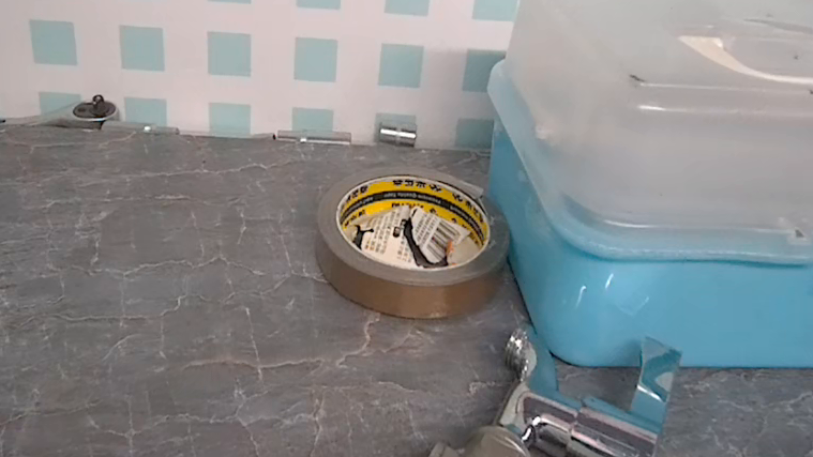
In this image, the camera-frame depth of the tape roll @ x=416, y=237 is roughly 37 centimeters.
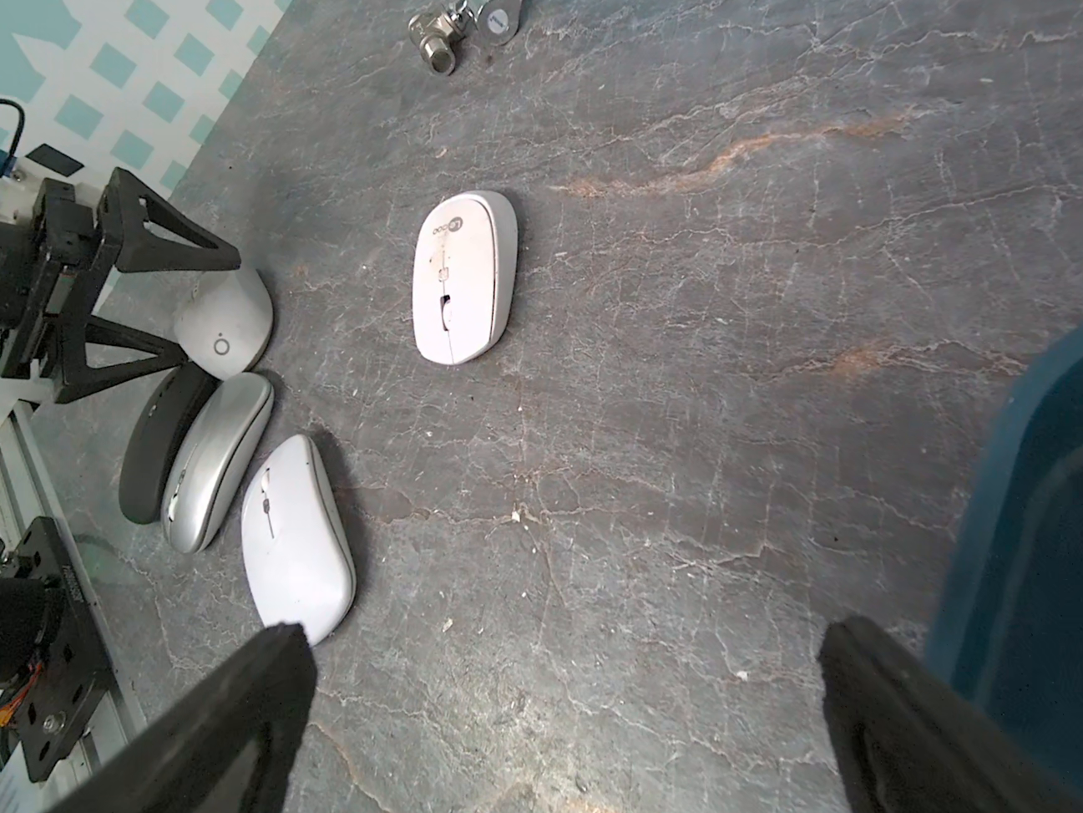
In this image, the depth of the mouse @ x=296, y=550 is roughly 28 centimeters.
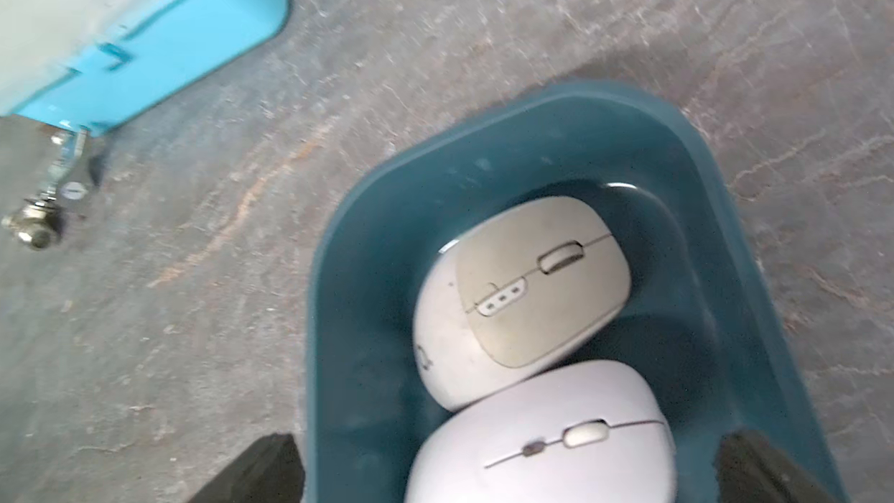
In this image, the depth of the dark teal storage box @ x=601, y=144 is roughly 20 centimeters.
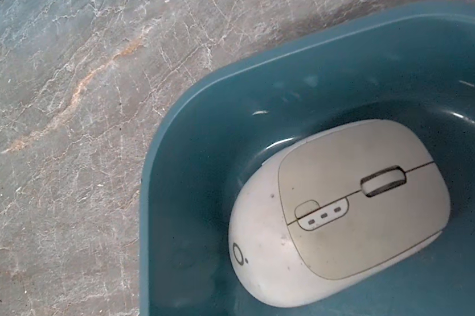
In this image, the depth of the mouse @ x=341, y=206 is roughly 16 centimeters.
